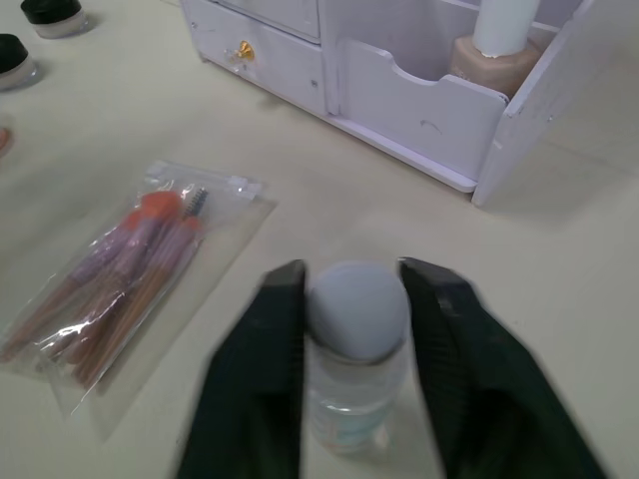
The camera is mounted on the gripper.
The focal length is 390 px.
Compare the depth of point (198, 38) and point (613, 196). Which is farther?

point (198, 38)

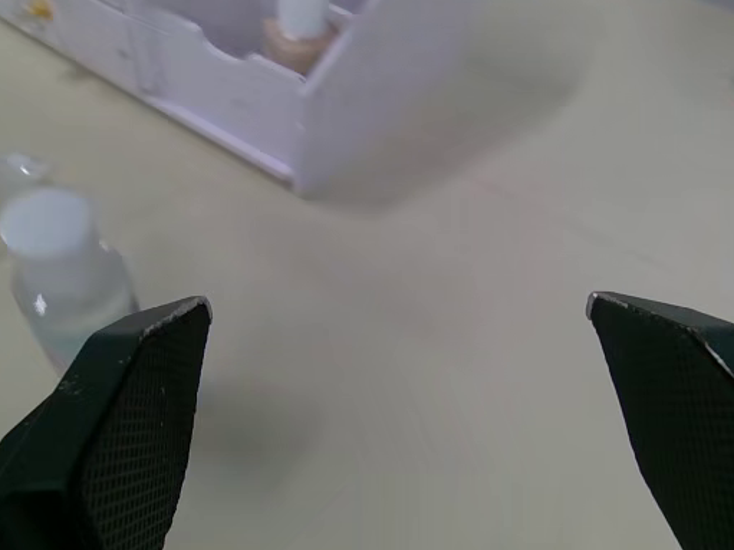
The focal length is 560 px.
Compare the depth of point (13, 161) and point (695, 544). Which is farther?

point (13, 161)

